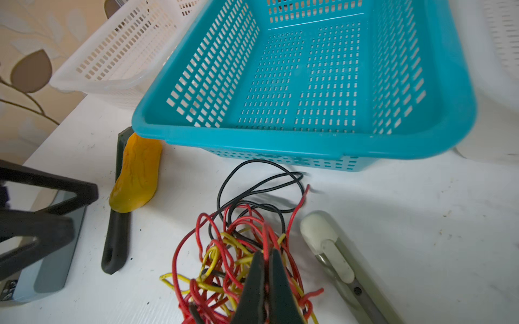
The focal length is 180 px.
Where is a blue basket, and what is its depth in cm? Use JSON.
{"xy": [321, 83], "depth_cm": 26.8}
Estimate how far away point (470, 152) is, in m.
0.160
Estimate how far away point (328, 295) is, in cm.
15.8
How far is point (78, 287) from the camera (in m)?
0.233
